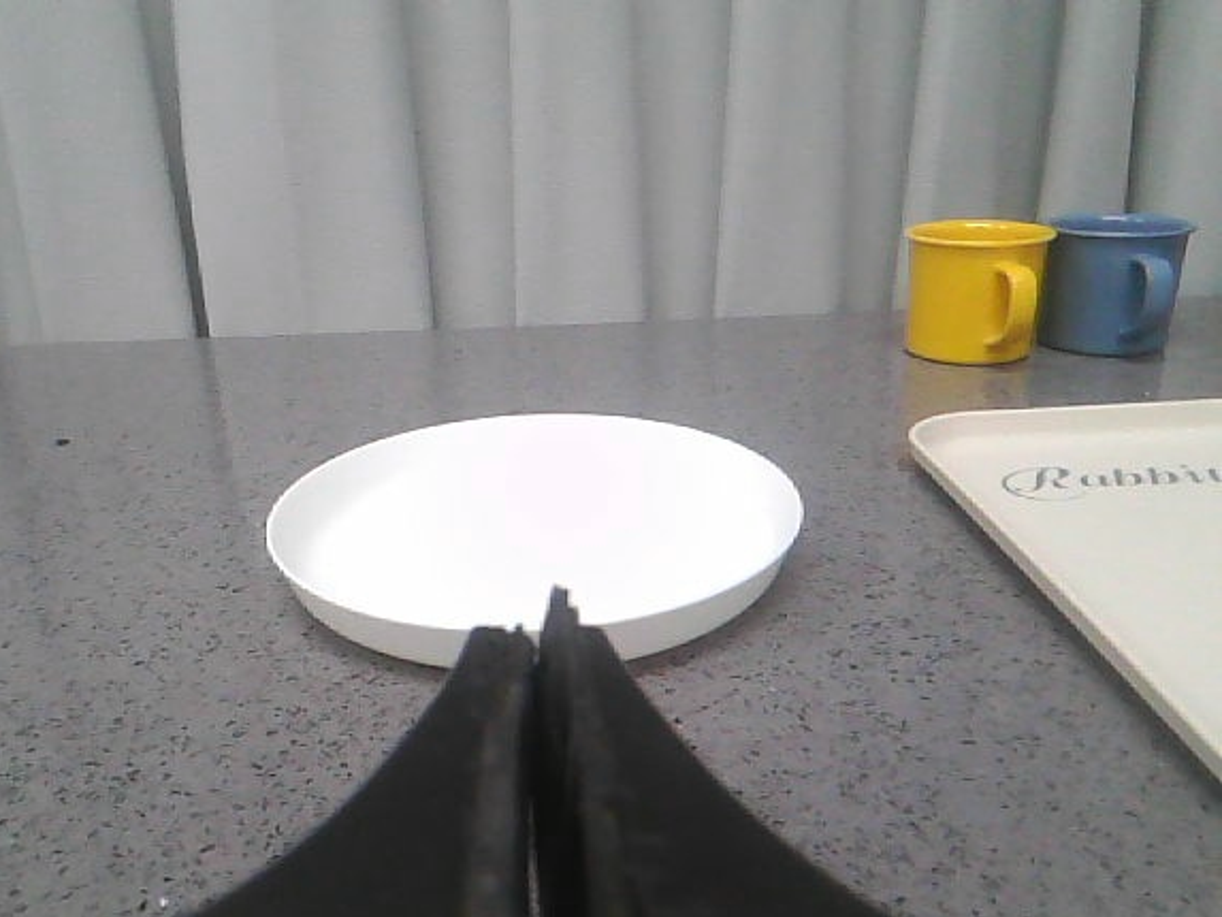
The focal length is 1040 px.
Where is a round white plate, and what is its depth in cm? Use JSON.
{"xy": [534, 512], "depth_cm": 40.7}
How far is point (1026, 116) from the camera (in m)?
0.667
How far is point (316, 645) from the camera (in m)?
0.322
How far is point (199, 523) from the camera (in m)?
0.415
